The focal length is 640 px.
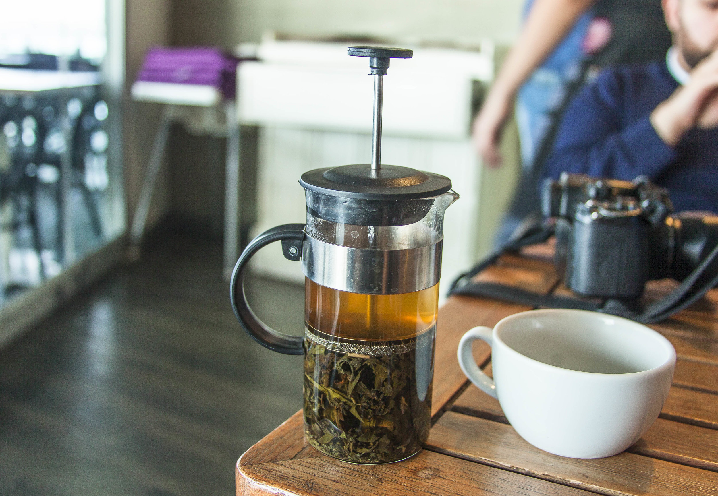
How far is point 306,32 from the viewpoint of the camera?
8.02 ft

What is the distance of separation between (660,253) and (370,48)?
50 centimetres

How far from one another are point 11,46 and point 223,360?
101 centimetres

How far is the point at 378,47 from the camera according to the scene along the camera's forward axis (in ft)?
1.17

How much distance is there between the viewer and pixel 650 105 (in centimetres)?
179

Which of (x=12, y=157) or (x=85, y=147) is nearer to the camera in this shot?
(x=12, y=157)

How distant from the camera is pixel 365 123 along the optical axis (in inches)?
80.8

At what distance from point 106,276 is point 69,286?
0.78 feet

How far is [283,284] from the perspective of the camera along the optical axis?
2.37 m

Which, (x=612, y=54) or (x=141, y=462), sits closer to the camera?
(x=141, y=462)

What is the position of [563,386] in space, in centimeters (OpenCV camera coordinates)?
(13, 9, 40)

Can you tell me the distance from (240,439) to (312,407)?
1030 mm

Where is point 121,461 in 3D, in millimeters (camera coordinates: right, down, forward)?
(-472, 426, 1279)

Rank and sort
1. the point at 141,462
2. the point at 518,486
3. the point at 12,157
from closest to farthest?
the point at 518,486 < the point at 141,462 < the point at 12,157

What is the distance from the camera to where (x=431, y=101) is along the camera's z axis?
1947 mm

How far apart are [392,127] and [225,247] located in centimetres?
105

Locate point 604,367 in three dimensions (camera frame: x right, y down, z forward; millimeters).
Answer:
(186, 91, 488)

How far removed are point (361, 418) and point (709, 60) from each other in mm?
1717

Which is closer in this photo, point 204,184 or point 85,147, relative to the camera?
point 85,147

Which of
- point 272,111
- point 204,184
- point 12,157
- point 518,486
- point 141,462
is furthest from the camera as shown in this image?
point 204,184

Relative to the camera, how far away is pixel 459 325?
669mm

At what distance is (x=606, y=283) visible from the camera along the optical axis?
27.7 inches

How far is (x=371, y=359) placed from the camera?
0.40 m
